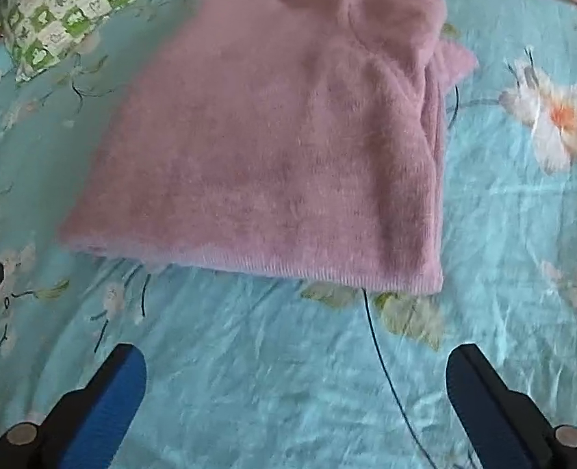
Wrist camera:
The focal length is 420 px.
Checking the folded mauve fleece garment located at (x=285, y=150) against the spot at pixel (x=432, y=446), the farther from the camera turns out to be the folded mauve fleece garment located at (x=285, y=150).
Looking through the camera, the spot at pixel (x=199, y=312) is about 23.1 cm away.
By my estimate, the spot at pixel (x=523, y=374) is 18.7 cm from the camera.
The camera is separated from the spot at pixel (x=279, y=262) by 20.7 cm.
Comparing how far the spot at pixel (x=72, y=81) and the spot at pixel (x=380, y=222) are from the camera, the farther is the spot at pixel (x=72, y=81).
From the viewpoint of this photo, the spot at pixel (x=352, y=233) is 20.2 cm away.
The folded mauve fleece garment located at (x=285, y=150) lies at a distance from the spot at pixel (x=380, y=222) of about 6.4 cm.
